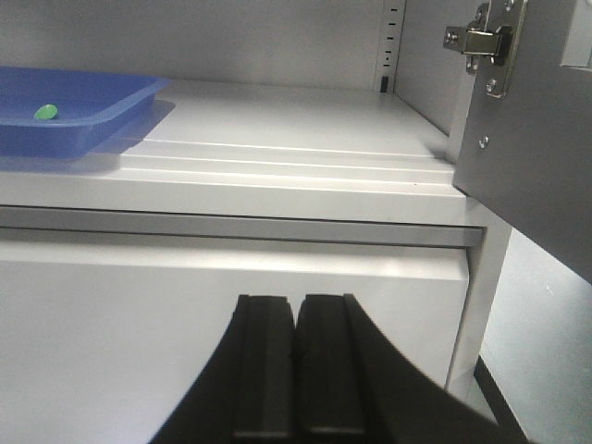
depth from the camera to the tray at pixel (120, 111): 34 centimetres.
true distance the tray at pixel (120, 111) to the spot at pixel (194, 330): 18 centimetres.
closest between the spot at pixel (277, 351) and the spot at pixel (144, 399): The spot at pixel (277, 351).
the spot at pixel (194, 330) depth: 36 centimetres.
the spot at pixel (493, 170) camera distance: 29 centimetres.
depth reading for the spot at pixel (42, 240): 34 centimetres.
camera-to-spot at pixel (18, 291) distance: 35 centimetres.
